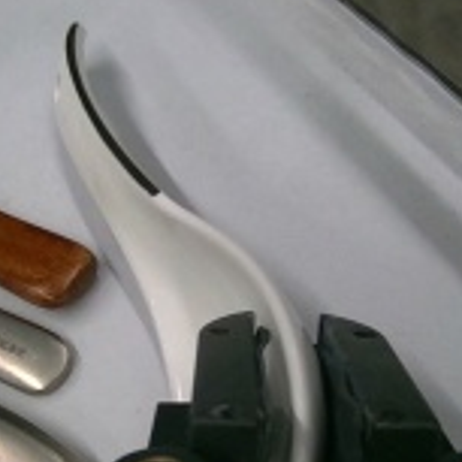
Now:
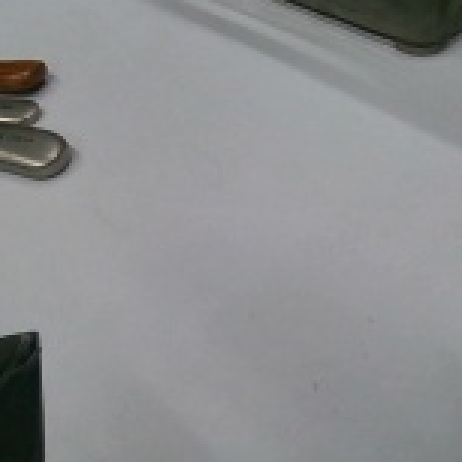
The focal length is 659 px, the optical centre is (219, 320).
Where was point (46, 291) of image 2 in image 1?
out of view
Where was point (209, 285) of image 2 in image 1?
out of view
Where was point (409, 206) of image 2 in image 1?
out of view
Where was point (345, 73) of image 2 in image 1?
out of view
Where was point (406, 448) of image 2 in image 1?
out of view
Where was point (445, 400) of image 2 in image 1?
out of view
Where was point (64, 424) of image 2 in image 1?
out of view
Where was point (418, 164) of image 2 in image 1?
out of view
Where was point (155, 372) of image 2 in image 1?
out of view
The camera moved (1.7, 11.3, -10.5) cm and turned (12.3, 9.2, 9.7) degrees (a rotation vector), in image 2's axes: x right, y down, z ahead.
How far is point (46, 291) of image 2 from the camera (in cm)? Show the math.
Match in image 1: out of view, so can't triangulate
Depth: about 17.2 cm
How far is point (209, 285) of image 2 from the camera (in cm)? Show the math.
Match in image 1: out of view, so can't triangulate
Depth: about 16.7 cm
